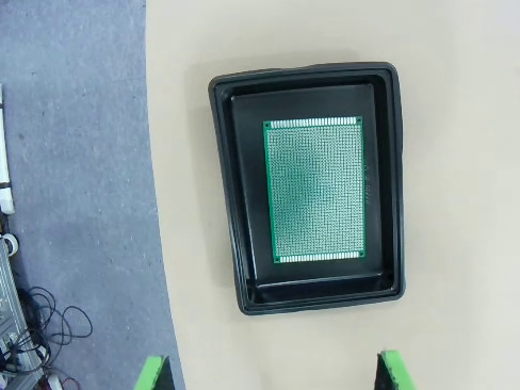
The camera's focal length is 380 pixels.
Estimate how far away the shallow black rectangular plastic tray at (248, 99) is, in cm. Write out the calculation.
Actual size ≈ 18.9 cm
Edges: (302, 68), (324, 307)
Size in the image = √((324 - 302)² + (307 - 68)²) = 240 px
Distance = focal length × actual size / size in the image = 380 × 18.9 / 240 = 29.9 cm
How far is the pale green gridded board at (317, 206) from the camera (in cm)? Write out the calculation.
Actual size ≈ 11.9 cm
Edges: (312, 118), (321, 260)
Size in the image = √((321 - 312)² + (260 - 118)²) = 142 px
Distance = focal length × actual size / size in the image = 380 × 11.9 / 142 = 31.8 cm
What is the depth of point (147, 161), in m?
1.168
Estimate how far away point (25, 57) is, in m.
1.043
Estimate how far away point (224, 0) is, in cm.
26.5
